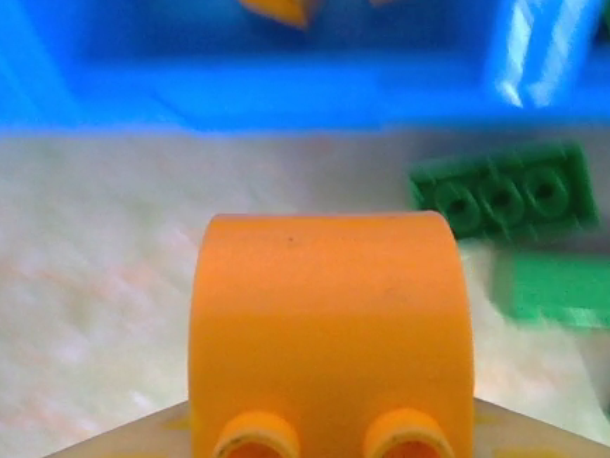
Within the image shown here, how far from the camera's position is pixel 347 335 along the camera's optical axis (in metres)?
0.061

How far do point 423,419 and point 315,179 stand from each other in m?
0.167

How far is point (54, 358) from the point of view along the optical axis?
227mm

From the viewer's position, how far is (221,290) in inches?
2.48

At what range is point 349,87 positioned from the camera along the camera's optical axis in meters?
0.167

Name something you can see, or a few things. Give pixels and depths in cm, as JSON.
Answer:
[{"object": "table", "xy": [49, 290], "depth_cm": 22.9}, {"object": "orange brick", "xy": [329, 318], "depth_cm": 6.2}, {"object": "blue tray", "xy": [286, 100], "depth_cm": 17.2}]

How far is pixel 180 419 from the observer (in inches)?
3.24

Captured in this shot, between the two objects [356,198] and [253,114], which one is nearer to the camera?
[253,114]

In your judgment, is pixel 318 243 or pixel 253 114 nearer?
pixel 318 243

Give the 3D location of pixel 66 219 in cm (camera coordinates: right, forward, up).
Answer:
(-10.0, 23.1, 0.4)

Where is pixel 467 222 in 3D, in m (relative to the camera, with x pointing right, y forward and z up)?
(0.059, 0.197, 0.002)

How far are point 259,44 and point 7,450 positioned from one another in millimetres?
195

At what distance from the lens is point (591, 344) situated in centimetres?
20.9

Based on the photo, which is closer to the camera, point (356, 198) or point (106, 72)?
point (106, 72)

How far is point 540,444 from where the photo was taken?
70mm

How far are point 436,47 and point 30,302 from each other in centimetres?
19.7

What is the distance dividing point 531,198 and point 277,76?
10.1 cm

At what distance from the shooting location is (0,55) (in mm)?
159
